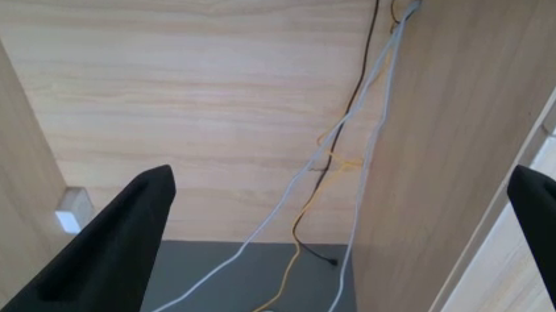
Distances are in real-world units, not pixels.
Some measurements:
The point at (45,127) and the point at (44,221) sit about 0.202 metres from each other.
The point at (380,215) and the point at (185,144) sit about 0.451 metres from each other.
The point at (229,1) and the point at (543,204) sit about 0.763 metres from each other.
